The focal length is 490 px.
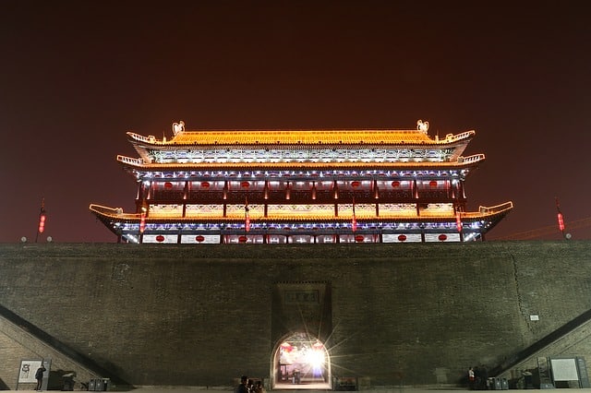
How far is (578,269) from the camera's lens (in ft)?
56.7

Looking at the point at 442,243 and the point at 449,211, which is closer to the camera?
the point at 442,243

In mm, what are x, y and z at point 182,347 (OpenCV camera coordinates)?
(-3719, 4963, 16219)

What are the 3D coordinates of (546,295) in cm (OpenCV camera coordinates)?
(863, 342, 1698)

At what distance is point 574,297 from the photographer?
16969 mm

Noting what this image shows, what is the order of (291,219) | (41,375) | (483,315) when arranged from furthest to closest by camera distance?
(291,219) > (483,315) > (41,375)

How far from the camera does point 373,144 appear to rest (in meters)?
27.1

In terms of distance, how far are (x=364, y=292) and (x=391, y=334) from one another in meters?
1.63

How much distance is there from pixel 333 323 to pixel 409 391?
3.15m

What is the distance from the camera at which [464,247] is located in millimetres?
17562

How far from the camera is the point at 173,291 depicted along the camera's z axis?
17031mm

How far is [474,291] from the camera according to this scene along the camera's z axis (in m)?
17.0

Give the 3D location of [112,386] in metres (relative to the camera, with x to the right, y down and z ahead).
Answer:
(-5.74, 5.94, 15.45)

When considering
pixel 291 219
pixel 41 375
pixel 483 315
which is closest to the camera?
pixel 41 375

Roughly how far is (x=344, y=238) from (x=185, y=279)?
36.3 ft

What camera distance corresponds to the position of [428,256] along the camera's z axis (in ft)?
57.3

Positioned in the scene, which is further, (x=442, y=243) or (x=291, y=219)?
(x=291, y=219)

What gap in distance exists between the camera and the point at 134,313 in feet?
54.9

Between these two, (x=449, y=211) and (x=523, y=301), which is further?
(x=449, y=211)

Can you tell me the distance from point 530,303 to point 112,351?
14.2 meters

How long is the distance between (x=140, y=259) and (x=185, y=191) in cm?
985

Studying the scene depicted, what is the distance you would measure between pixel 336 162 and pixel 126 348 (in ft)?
49.4

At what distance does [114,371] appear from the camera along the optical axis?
16031 mm
